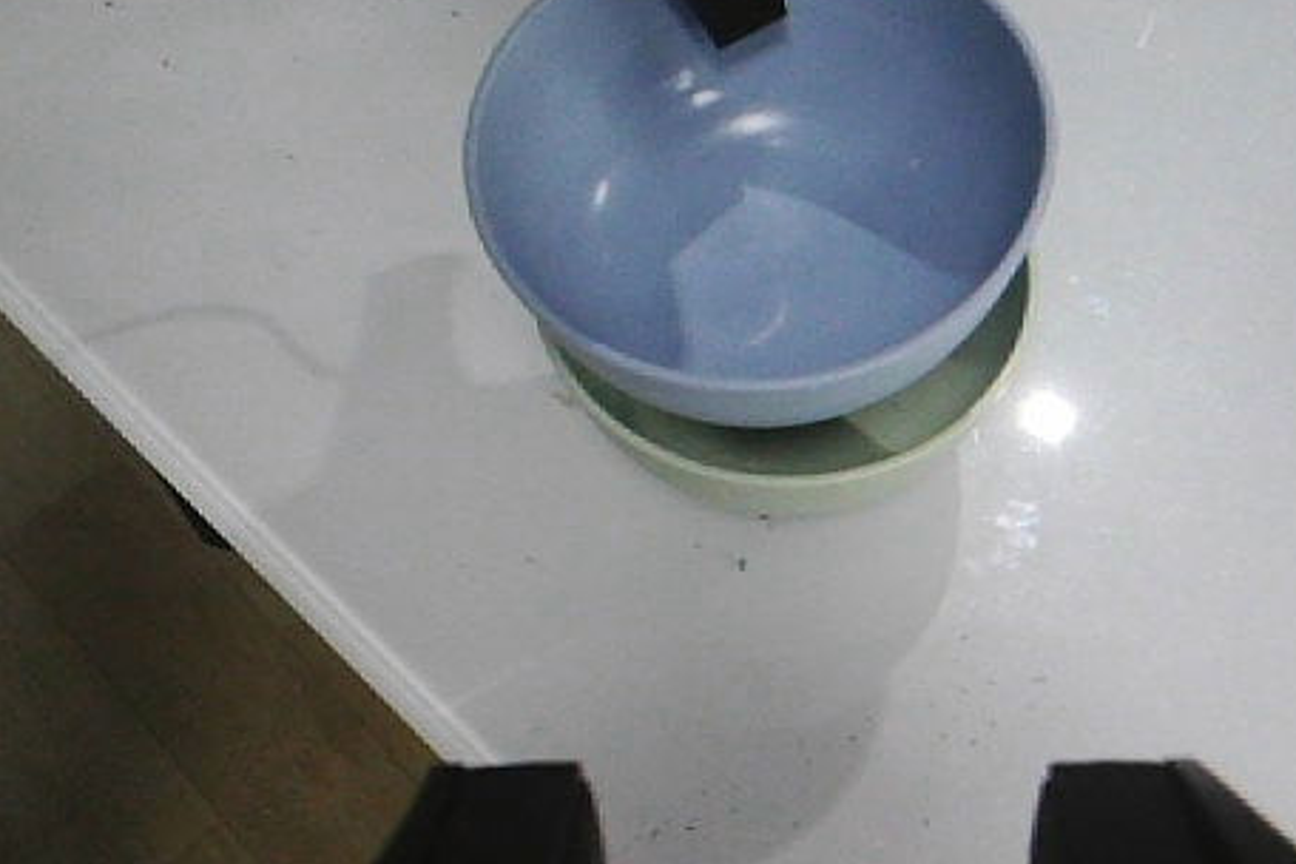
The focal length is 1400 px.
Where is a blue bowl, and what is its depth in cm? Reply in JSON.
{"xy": [771, 225], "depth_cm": 39.0}
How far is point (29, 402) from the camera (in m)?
1.239
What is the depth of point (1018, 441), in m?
0.415
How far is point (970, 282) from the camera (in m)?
0.356
